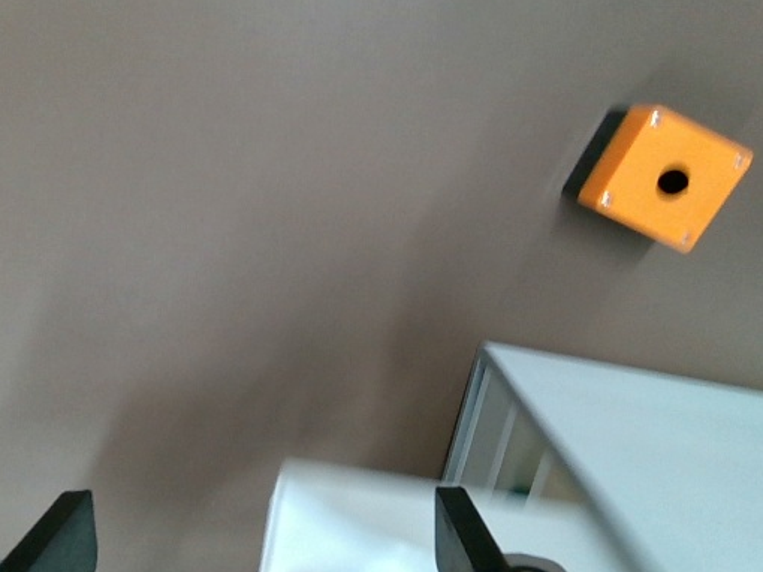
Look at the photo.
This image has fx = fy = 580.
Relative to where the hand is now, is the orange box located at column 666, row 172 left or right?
right
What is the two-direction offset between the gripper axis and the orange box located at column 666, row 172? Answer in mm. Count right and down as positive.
262, -110
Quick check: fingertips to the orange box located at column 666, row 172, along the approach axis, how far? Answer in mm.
241
